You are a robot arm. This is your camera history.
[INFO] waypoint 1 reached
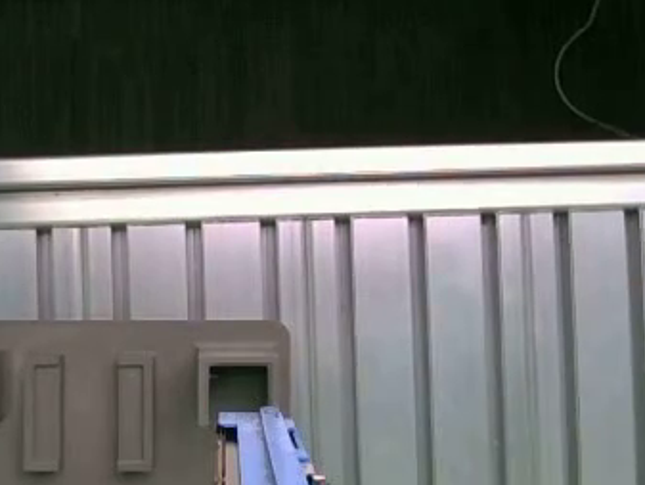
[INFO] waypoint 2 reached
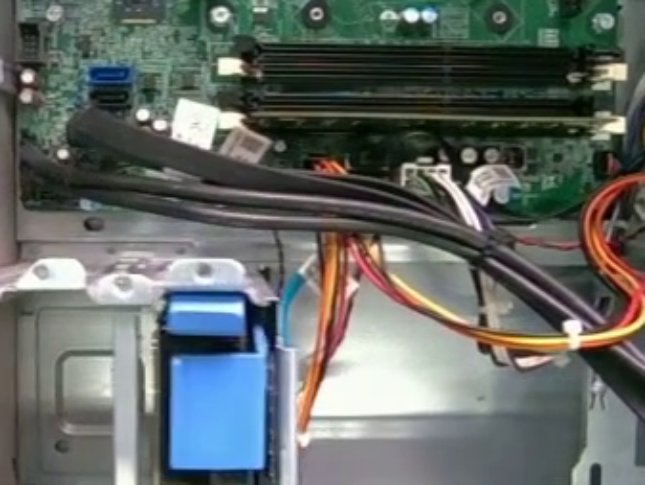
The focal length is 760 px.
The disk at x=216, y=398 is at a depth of 16.7cm.
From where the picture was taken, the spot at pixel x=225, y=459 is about 16.8cm away.
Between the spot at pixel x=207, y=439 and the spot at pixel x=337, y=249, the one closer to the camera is the spot at pixel x=207, y=439.
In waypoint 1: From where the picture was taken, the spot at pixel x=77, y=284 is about 38.9cm away.
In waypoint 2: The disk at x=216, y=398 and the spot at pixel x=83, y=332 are 16.5cm apart.
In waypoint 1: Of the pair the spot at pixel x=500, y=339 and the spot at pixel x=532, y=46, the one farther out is the spot at pixel x=532, y=46.
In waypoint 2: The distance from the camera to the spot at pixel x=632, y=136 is 32.0cm.
